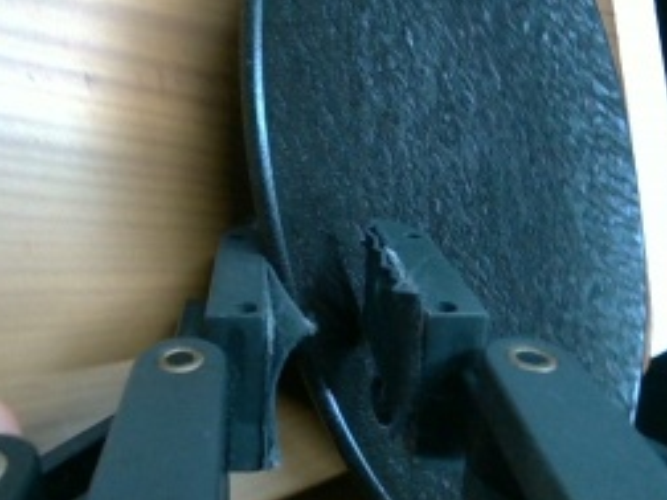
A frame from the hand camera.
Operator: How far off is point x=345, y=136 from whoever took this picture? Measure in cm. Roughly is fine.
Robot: It's roughly 12 cm from the lens.
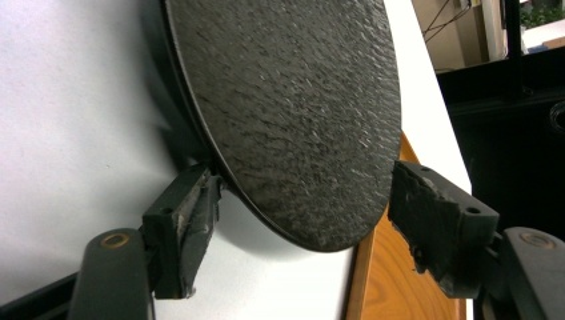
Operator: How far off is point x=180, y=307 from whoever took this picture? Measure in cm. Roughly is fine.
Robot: It's roughly 11 cm from the lens.
